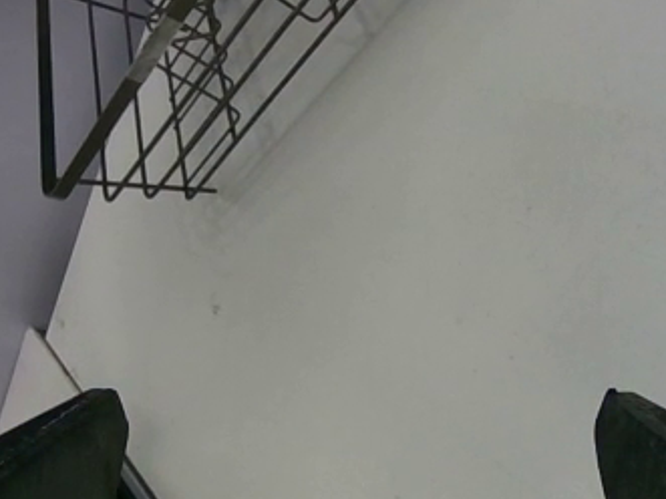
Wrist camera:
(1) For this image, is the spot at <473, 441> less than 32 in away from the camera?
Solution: Yes
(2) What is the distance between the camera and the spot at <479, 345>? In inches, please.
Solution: 13.5 in
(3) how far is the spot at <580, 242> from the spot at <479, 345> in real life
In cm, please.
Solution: 6.3 cm
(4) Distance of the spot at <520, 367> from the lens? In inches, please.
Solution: 12.8 in
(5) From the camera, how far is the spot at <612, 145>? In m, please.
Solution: 0.315 m
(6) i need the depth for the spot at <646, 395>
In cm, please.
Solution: 27.8 cm
